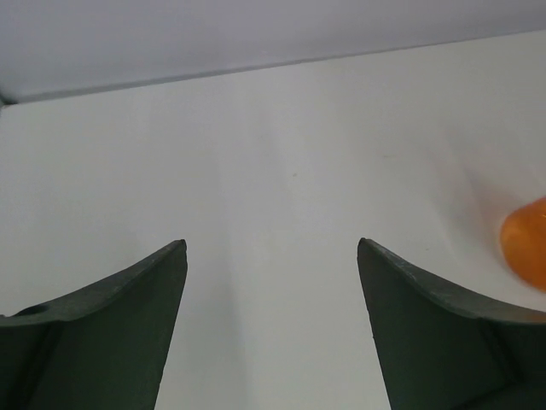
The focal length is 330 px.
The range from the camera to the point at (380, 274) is 0.120 m.
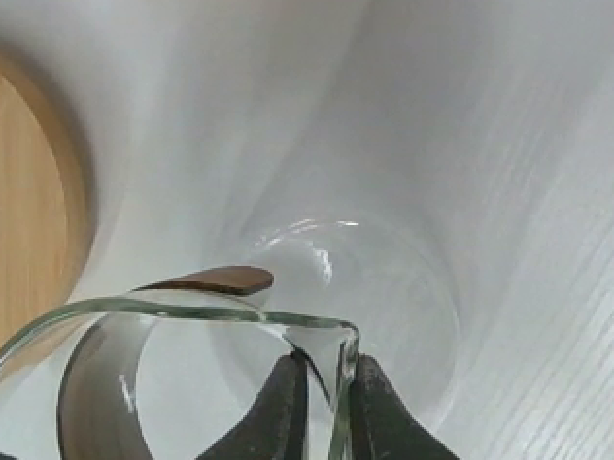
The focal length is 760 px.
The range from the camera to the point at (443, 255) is 0.244 m.
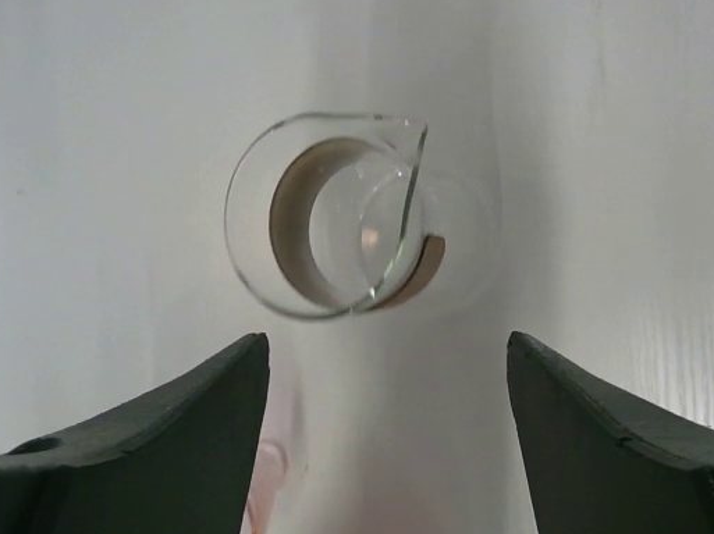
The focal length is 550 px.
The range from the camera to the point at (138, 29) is 0.406 m.
